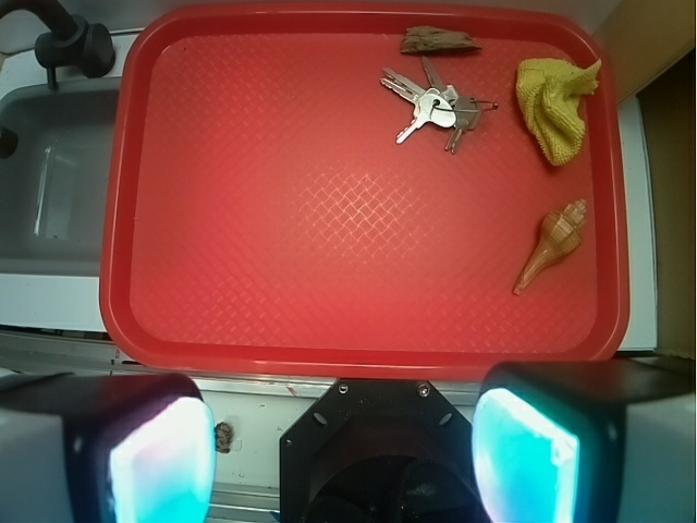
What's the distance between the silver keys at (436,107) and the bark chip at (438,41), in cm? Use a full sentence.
The silver keys at (436,107) and the bark chip at (438,41) sit about 5.4 cm from each other.
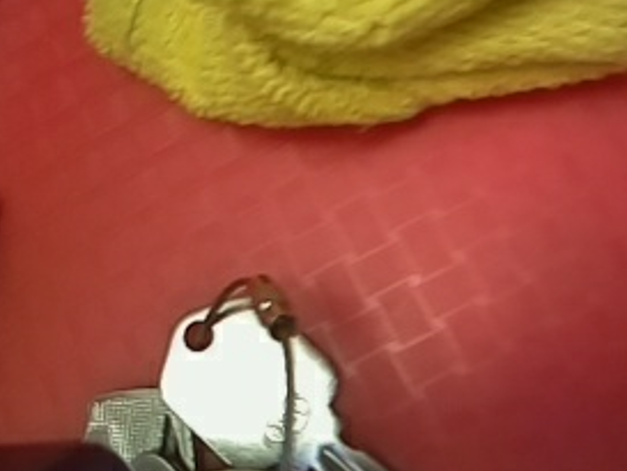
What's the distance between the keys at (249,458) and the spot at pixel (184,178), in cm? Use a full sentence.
The keys at (249,458) and the spot at pixel (184,178) sit about 5.0 cm from each other.
